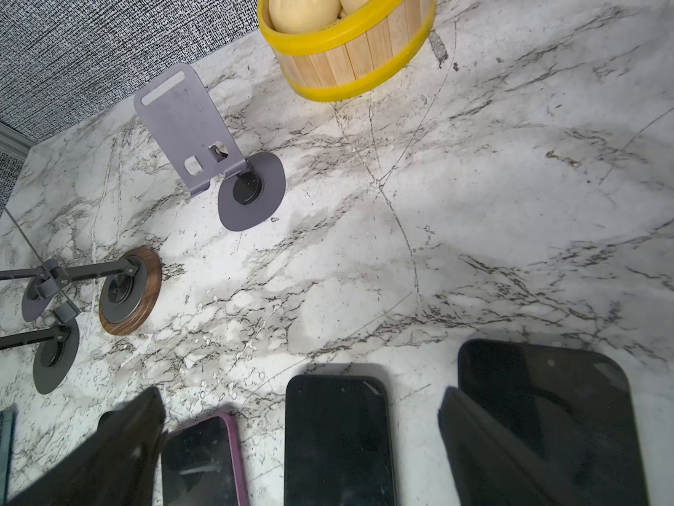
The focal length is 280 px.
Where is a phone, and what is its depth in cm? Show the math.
Location: (338, 462)
Edges: (284, 440), (390, 440)
Size in pixels = 390 - 284 = 106 px
True size ~ 7.2 cm
Depth = focal length * true size / size in pixels = 280 * 7.2 / 106 = 19.0 cm
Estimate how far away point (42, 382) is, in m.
0.346
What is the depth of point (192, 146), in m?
0.232
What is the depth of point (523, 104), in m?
0.208
